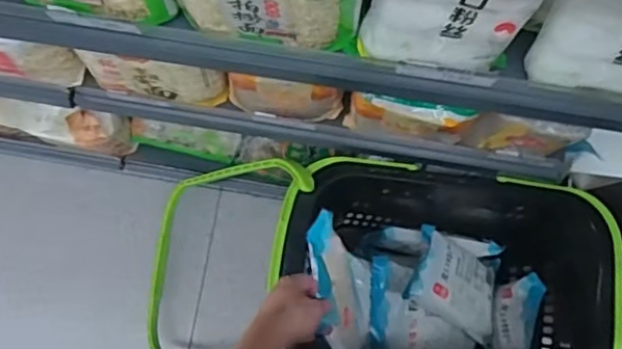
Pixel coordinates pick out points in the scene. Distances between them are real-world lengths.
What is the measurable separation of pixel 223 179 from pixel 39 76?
503mm

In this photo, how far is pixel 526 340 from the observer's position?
1.096 m

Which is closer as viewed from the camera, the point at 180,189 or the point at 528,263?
the point at 528,263

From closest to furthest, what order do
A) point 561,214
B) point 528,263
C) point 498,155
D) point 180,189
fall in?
point 498,155, point 561,214, point 528,263, point 180,189

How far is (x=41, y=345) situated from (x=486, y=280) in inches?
43.50

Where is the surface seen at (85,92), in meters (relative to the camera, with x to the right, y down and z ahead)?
(-0.375, -0.136, 1.039)

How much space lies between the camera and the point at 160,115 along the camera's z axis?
3.679 feet

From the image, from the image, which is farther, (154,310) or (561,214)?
(154,310)

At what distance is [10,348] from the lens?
1.545 meters

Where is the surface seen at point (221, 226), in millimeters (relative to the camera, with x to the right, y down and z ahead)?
(-203, 119, 1412)

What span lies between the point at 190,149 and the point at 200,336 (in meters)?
0.424

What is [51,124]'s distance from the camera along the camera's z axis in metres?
1.165

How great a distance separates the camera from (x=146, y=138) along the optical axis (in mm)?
1268

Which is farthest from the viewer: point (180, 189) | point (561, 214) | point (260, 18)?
point (180, 189)

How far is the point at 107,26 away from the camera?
717 mm

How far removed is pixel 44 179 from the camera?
1.549 m

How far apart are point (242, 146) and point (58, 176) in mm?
590

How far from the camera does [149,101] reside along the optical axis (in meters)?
1.018

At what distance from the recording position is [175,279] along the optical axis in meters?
1.374

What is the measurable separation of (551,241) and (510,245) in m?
0.123

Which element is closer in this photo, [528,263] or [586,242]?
[586,242]

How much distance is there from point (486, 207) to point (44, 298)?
3.625ft

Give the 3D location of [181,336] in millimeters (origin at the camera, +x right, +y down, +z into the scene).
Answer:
(-283, 353, 1366)
